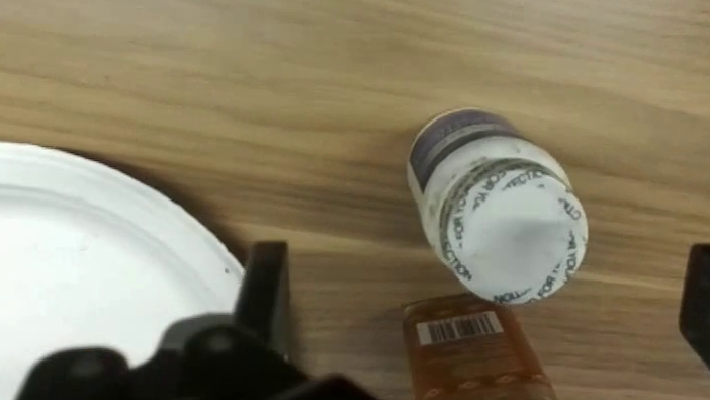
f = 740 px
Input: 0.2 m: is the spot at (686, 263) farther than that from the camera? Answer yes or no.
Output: Yes
